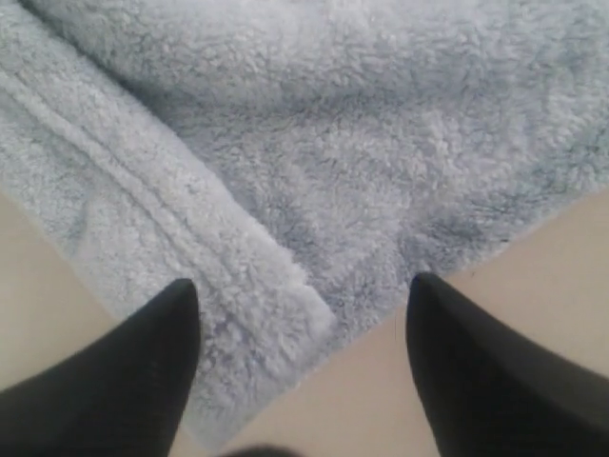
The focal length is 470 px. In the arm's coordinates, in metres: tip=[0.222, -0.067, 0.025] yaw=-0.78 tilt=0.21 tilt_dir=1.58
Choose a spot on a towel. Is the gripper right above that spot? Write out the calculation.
Towel: at (295, 156)
Spot straight below the gripper: (312, 321)
Offset right in the picture ≈ -0.010 m
Offset up in the picture ≈ 0.040 m
Picture right, in the arm's axes = (cos(yaw), sin(yaw)) = (cos(-0.78), sin(-0.78)) = (0.711, -0.703)
Picture up, in the arm's axes = (-sin(yaw), cos(yaw)) = (0.703, 0.711)
Move = offset right · picture right + offset up · picture up = -0.010 · (0.711, -0.703) + 0.040 · (0.703, 0.711) = (0.021, 0.035) m
New position = tip + move = (0.222, -0.067) + (0.021, 0.035) = (0.243, -0.032) m
Distance to move = √(0.021² + 0.035²) = 0.041 m
Lined up (within 0.02 m)? 0.041 ≥ 0.02, so no
